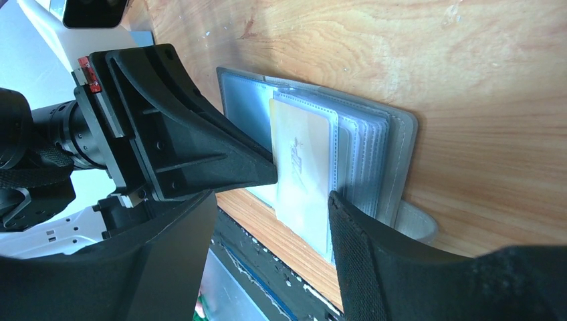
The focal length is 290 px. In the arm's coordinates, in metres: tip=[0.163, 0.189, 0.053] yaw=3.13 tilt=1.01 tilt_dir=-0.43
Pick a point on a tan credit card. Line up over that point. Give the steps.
Tan credit card: at (300, 127)
Going straight down, the gripper lands at: (309, 180)
Gap right in the picture ≈ -0.008 m
Gap up in the picture ≈ 0.030 m
Picture right, in the arm's axes = (cos(yaw), sin(yaw)) = (cos(3.13), sin(3.13)) = (-1.000, 0.012)
Picture up, in the arm's axes = (-sin(yaw), cos(yaw)) = (-0.012, -1.000)
Move = gap right × picture right + gap up × picture up = -0.008 × (-1.000, 0.012) + 0.030 × (-0.012, -1.000) = (0.008, -0.030) m
Target = tip + move = (0.163, 0.189) + (0.008, -0.030) = (0.171, 0.159) m
Distance to move = √(0.008² + (-0.030)²) = 0.031 m
Lined up to begin with (within 0.02 m)? 0.031 ≥ 0.02, so no
